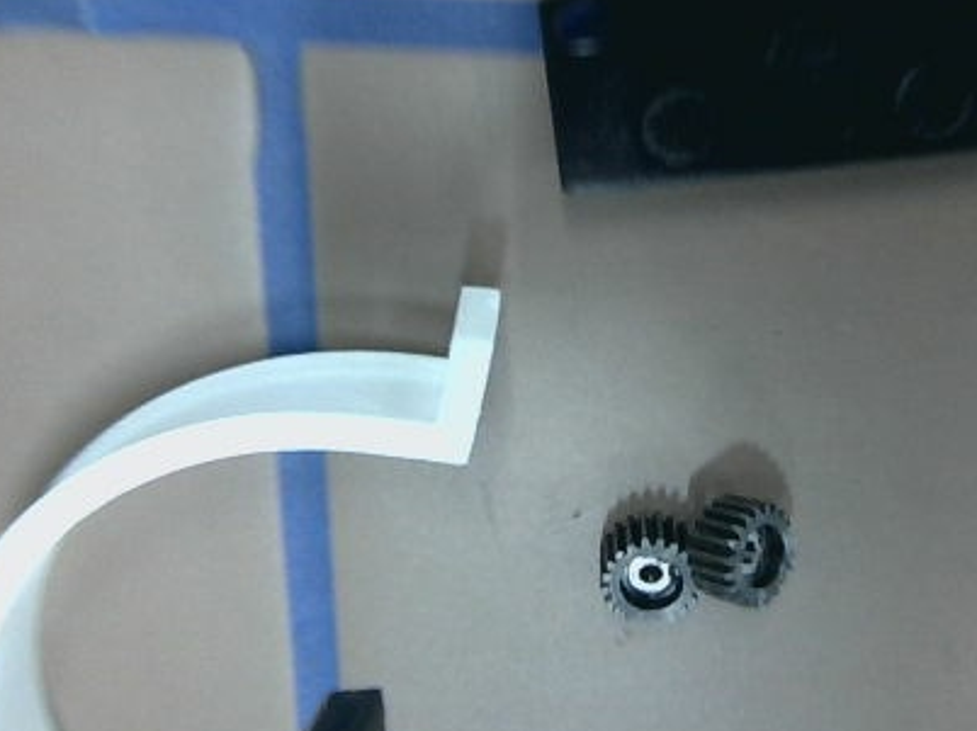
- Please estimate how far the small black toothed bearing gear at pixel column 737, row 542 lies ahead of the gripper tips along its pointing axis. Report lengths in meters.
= 0.067
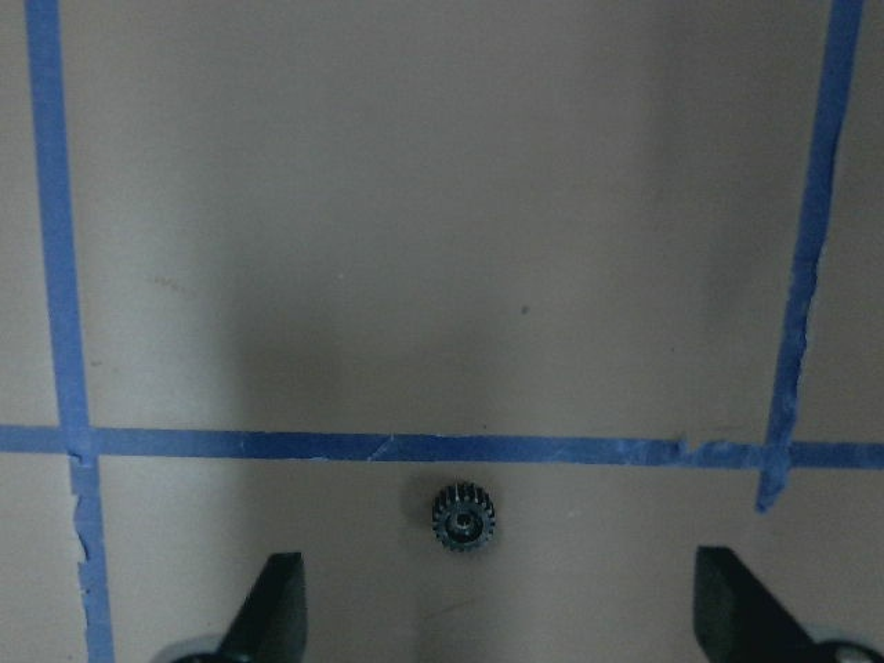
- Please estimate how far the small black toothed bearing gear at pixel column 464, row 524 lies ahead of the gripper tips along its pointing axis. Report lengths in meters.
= 0.063
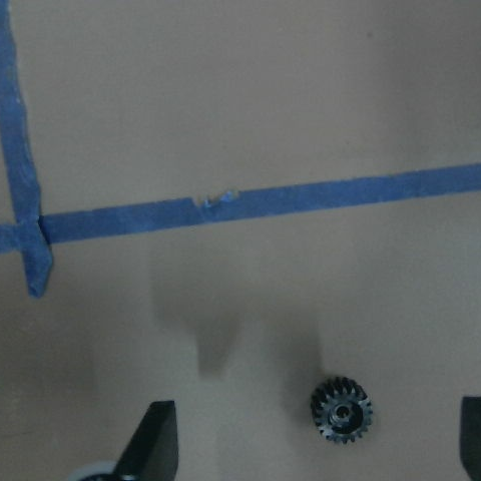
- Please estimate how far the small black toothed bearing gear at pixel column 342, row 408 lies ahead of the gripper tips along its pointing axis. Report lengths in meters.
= 0.013
